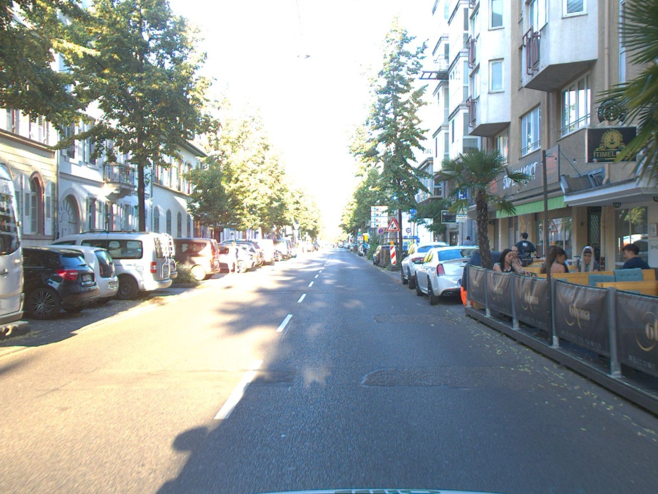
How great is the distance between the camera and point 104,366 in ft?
28.7

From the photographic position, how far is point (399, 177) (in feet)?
125

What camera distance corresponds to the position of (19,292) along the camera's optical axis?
979 centimetres

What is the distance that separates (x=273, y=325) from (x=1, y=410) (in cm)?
677

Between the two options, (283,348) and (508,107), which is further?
(508,107)

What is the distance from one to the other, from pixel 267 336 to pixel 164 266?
8958 millimetres

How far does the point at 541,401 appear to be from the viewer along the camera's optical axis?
6.55 metres

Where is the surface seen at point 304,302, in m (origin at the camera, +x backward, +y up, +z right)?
(-17.60, -1.40, -0.64)

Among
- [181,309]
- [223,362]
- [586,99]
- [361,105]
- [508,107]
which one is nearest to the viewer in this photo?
[223,362]

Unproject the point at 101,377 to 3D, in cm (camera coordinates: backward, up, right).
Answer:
(-812, -150, -274)

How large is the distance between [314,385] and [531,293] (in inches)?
159

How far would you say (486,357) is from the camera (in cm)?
908

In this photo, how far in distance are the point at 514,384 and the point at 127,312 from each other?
1106cm

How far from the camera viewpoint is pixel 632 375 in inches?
268

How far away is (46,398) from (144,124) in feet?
58.4

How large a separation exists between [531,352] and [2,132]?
21.2m

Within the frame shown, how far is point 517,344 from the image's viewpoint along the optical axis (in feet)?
33.8

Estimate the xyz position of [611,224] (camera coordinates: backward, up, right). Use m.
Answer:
(-18.25, 0.60, 7.88)

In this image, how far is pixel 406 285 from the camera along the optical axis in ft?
85.0

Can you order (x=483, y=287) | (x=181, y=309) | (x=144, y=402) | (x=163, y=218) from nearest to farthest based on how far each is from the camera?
1. (x=144, y=402)
2. (x=483, y=287)
3. (x=181, y=309)
4. (x=163, y=218)

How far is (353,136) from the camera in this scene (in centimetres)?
4161

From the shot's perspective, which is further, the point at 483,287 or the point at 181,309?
the point at 181,309

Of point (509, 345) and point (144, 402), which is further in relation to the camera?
point (509, 345)
